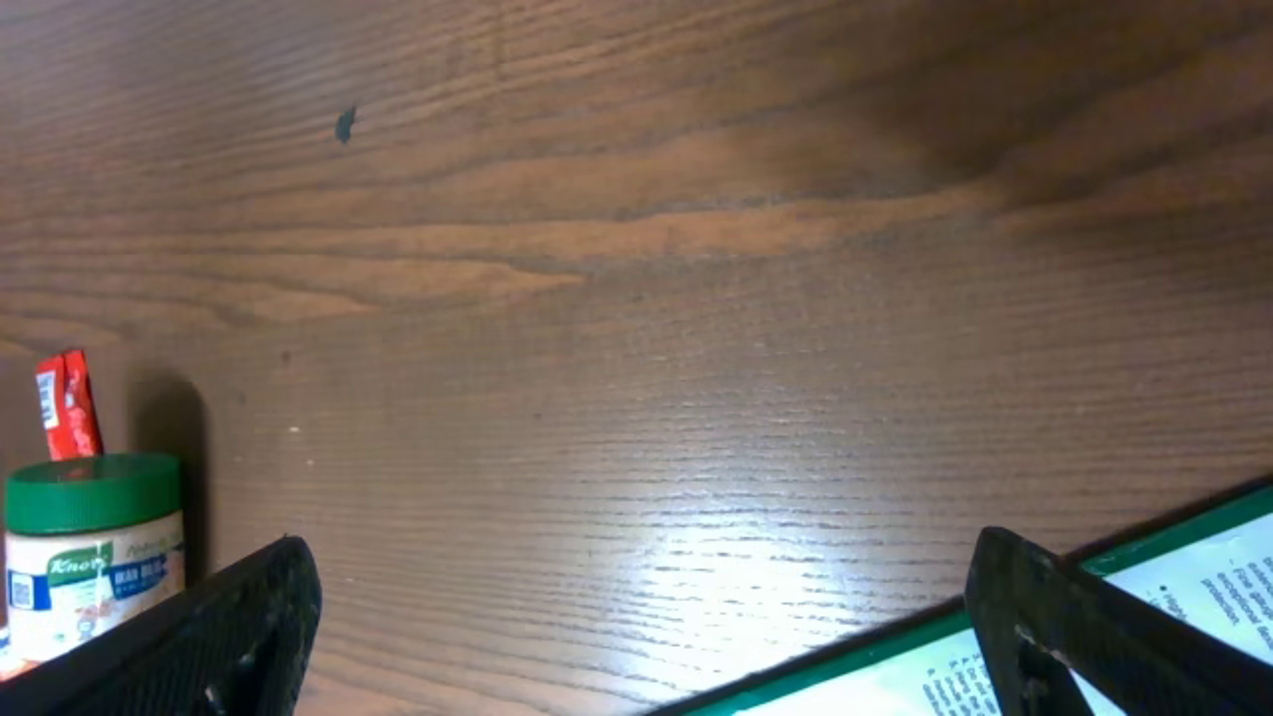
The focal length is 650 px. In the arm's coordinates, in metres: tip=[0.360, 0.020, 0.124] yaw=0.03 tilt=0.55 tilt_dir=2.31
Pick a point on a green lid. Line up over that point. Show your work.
Green lid: pixel (112, 490)
Going straight down, the gripper lands at: (781, 452)
Gap right in the picture ≈ -0.296 m
Gap up in the picture ≈ -0.032 m
Picture right, in the arm's axes = (cos(yaw), sin(yaw)) = (cos(0.03), sin(0.03)) = (1.000, 0.030)
Picture up, in the arm's axes = (-sin(yaw), cos(yaw)) = (-0.030, 1.000)
Move = gap right · picture right + gap up · picture up = -0.296 · (1.000, 0.030) + (-0.032) · (-0.030, 1.000) = (-0.295, -0.041) m
New position = tip + move = (0.360, 0.020) + (-0.295, -0.041) = (0.065, -0.021) m
Distance to move = √((-0.295)² + (-0.041)²) = 0.298 m
Lined up before the move (within 0.02 m)? 0.298 ≥ 0.02, so no
